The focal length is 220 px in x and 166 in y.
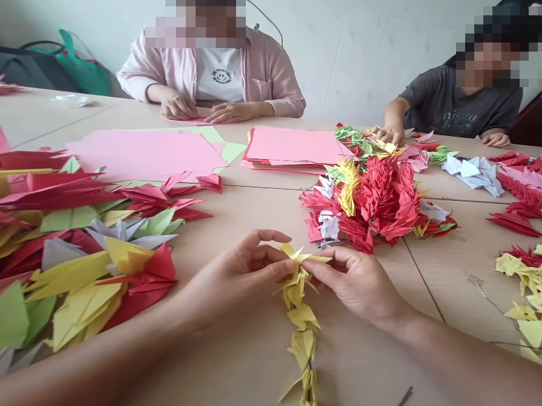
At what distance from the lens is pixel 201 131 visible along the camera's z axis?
2.089ft

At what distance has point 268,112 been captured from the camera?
2.424 feet

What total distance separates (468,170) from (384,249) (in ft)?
1.35

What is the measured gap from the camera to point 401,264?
0.944 ft

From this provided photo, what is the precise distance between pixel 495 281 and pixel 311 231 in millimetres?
287

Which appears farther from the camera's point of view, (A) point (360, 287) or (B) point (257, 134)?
(B) point (257, 134)

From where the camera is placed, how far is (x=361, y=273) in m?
0.20

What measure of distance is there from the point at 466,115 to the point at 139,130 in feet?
3.96

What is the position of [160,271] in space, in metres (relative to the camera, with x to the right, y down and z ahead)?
(-0.118, 0.102, 0.274)

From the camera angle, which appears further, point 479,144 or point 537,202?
point 479,144

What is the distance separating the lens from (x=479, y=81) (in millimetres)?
616

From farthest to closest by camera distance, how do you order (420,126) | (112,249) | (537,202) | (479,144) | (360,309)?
(420,126)
(479,144)
(537,202)
(112,249)
(360,309)

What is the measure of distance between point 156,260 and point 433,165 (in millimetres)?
676

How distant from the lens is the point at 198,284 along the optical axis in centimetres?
20.4

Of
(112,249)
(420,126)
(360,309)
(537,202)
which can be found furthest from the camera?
(420,126)

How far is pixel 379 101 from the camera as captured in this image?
157.2 cm

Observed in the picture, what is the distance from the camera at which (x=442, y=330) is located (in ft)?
0.54

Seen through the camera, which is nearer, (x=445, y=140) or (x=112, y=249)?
(x=112, y=249)

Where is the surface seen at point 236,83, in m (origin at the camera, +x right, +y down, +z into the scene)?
(-0.100, -0.501, 0.741)

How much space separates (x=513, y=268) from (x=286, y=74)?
91.3 centimetres

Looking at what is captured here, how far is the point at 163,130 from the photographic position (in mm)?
628

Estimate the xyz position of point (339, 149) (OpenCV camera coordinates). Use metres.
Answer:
(0.174, -0.176, 0.526)

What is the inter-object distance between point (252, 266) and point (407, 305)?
167mm
